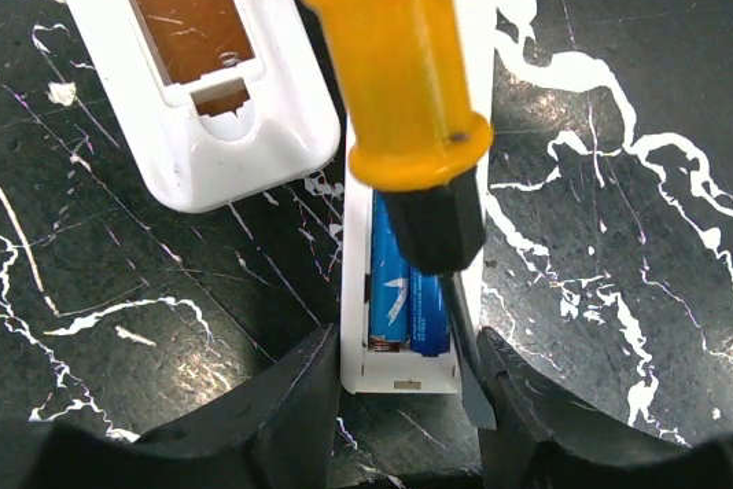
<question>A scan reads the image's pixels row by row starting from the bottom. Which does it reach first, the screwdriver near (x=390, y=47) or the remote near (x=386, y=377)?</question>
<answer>The remote</answer>
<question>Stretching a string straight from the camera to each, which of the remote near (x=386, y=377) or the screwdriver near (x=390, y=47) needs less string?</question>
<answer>The screwdriver</answer>
